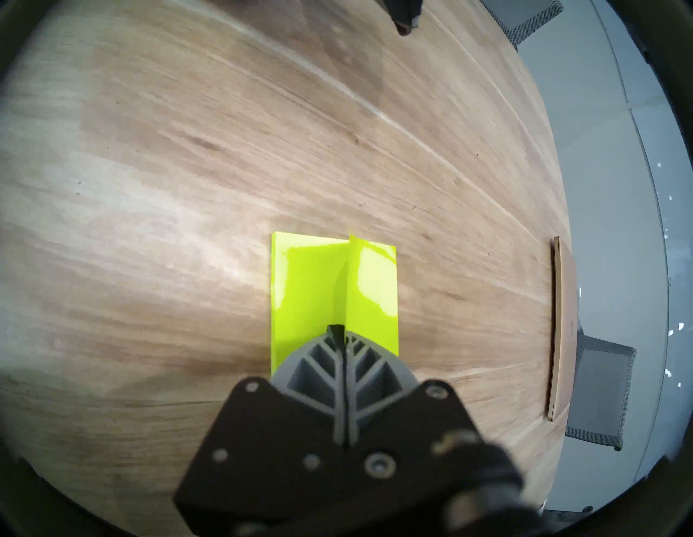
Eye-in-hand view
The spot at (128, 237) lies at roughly 3.3 inches from the camera.
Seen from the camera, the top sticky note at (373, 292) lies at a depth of 5.7 inches.
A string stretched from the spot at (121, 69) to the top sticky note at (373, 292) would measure 6.1 inches.
